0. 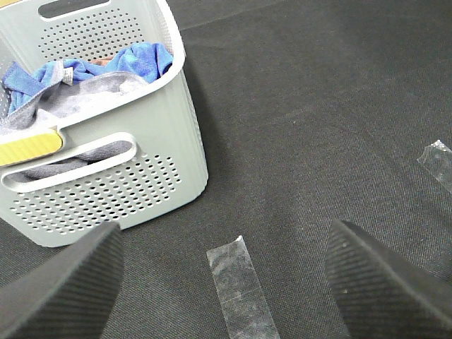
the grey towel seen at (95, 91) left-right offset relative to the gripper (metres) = left: 0.18
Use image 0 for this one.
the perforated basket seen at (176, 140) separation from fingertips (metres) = 0.25
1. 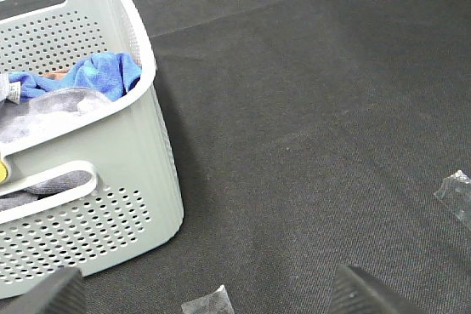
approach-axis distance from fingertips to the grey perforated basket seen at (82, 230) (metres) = 0.24
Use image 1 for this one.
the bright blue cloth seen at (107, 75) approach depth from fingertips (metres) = 0.43
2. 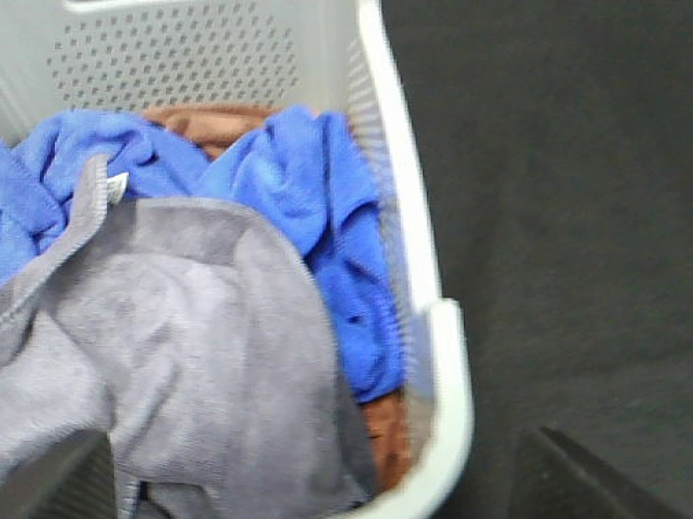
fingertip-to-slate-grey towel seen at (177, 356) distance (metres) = 0.22
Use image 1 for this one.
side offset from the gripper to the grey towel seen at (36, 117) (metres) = left: 0.18
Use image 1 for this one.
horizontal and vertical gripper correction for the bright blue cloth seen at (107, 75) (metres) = left: 0.12 / up: 0.02
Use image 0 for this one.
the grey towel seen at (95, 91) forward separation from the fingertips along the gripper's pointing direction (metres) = 0.40
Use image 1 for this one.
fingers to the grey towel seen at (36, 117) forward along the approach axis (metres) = 0.37
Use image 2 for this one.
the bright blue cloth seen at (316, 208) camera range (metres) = 0.40
